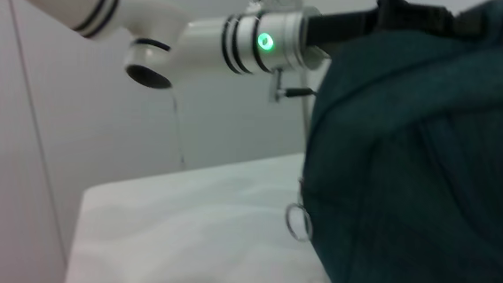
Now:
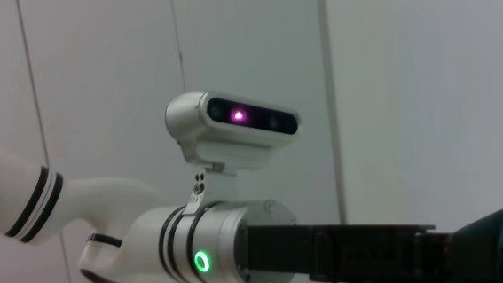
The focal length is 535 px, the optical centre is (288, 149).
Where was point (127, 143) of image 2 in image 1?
hidden
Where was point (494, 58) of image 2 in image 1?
out of view
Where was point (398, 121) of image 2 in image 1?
out of view
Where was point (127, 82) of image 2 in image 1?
out of view
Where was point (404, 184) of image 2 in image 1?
hidden
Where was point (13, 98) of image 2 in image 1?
out of view
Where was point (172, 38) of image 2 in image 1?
out of view
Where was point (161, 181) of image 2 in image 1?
hidden
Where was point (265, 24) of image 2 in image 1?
out of view
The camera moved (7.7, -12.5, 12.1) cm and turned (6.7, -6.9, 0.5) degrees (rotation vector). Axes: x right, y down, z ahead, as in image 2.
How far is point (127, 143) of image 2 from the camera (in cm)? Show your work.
Match in image 1: hidden, so can't triangulate
Depth ≈ 123.5 cm
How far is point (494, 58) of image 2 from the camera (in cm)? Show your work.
Match in image 1: out of view, so can't triangulate
Depth ≈ 62.2 cm
